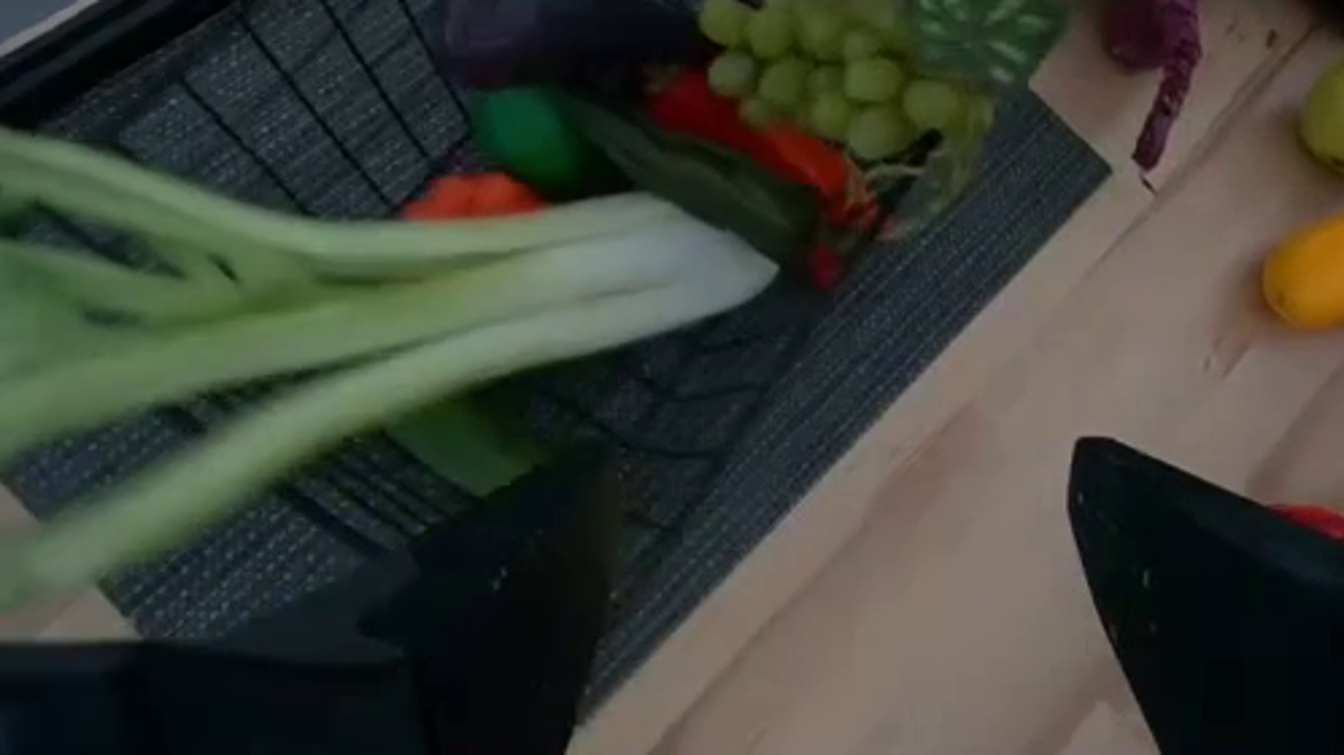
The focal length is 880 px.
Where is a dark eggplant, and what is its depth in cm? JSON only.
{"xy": [527, 31], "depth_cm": 30.8}
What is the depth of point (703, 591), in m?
0.39
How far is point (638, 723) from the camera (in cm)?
37.2
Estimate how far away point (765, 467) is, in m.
0.41
